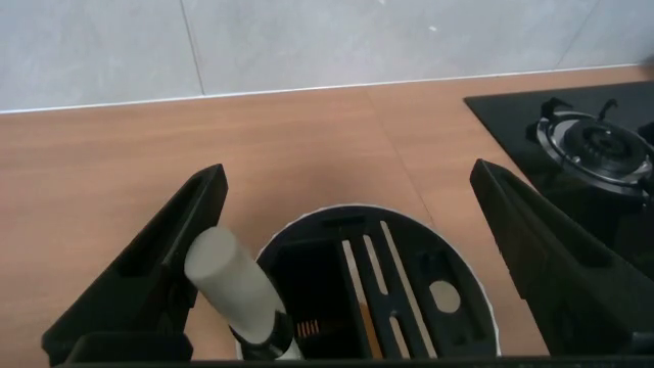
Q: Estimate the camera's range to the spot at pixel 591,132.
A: The depth at the spot at pixel 591,132 is 50.1 centimeters.
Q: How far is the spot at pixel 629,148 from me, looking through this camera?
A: From the look of it, the spot at pixel 629,148 is 48.4 centimeters from the camera.
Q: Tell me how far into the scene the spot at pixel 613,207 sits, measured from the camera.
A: The distance between the lens and the spot at pixel 613,207 is 44.8 centimeters.
